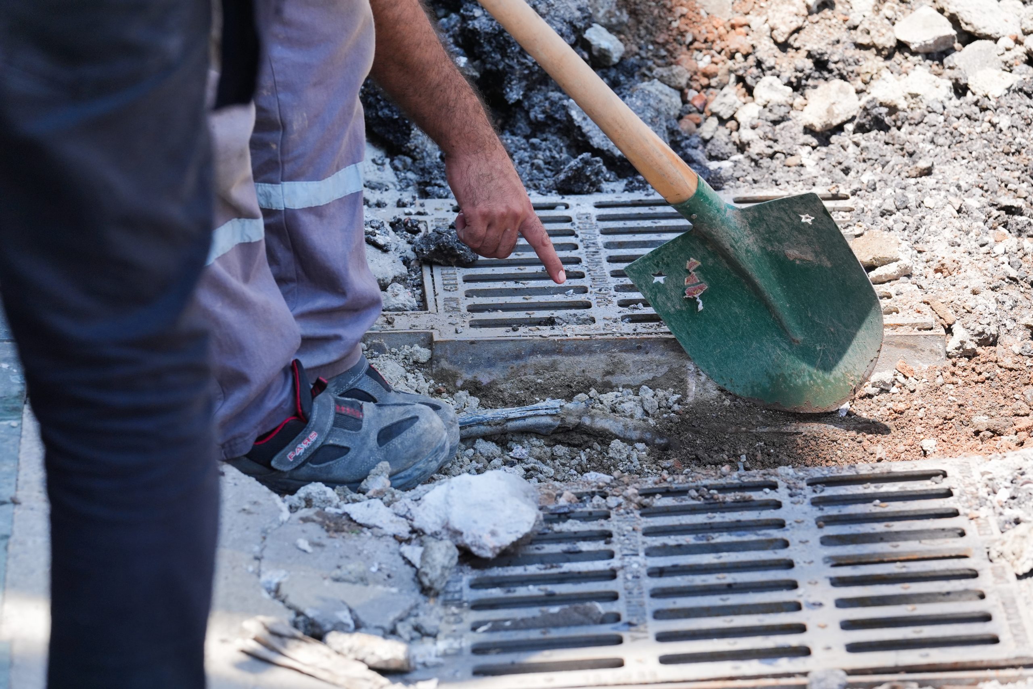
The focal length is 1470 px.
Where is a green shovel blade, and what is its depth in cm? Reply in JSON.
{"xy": [768, 300], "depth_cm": 187.4}
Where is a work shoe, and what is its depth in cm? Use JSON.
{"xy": [347, 441], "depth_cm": 162.6}
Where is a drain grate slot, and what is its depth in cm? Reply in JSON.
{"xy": [911, 598], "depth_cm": 144.5}
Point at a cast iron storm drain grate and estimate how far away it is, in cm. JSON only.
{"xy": [582, 305], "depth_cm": 199.2}
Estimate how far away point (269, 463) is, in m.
1.59
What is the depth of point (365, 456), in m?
1.63
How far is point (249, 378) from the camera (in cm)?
153.9
